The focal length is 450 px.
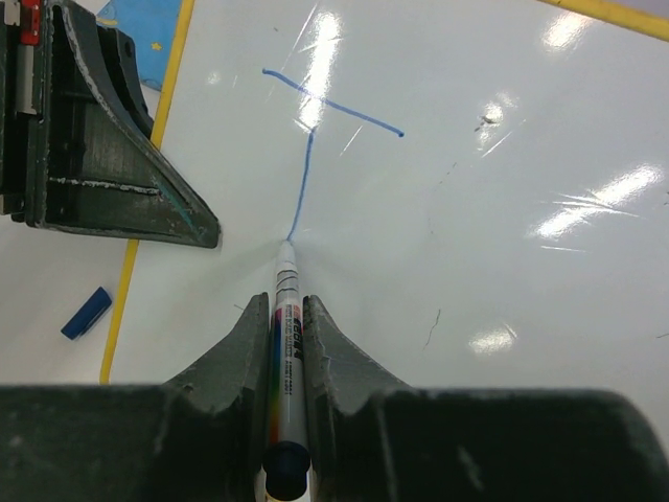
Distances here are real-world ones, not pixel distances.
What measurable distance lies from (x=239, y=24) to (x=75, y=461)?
0.18m

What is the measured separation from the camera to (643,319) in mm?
187

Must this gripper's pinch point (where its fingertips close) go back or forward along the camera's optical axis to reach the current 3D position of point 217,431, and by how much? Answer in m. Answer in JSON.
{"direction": "back", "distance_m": 0.105}

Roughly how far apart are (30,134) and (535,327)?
23.2 cm

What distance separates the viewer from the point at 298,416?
93 mm

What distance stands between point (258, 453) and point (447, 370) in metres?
0.15

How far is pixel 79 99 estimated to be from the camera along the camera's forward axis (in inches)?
7.54

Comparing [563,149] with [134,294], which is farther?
[134,294]

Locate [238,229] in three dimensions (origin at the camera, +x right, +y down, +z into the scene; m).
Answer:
(-0.046, -0.010, 0.212)

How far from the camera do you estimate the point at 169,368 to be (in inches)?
10.17

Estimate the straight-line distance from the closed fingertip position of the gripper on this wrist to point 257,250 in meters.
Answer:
0.07

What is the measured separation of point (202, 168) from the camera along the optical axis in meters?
0.21

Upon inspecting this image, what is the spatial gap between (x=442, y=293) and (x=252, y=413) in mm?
145

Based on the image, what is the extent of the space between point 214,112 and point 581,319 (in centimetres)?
17.6

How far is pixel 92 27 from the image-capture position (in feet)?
0.63

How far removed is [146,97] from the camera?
16.71 inches

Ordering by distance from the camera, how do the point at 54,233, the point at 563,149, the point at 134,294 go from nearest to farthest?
the point at 563,149 < the point at 134,294 < the point at 54,233

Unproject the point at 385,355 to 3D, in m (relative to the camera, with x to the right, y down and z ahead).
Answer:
(0.024, 0.050, 0.221)

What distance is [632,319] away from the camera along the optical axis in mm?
188

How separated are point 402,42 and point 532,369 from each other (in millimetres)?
148

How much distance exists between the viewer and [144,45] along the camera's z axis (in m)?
0.45

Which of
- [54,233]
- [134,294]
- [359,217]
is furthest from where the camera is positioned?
[54,233]

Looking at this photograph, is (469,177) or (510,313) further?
(510,313)

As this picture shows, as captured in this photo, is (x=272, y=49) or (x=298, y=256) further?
(x=298, y=256)

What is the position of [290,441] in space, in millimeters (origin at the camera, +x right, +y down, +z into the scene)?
(-9, 37, 87)

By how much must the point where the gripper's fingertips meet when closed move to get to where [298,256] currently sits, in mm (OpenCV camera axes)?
(-1, -15, 60)

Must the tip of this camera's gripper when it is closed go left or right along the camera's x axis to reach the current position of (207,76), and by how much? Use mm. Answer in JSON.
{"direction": "left", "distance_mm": 39}
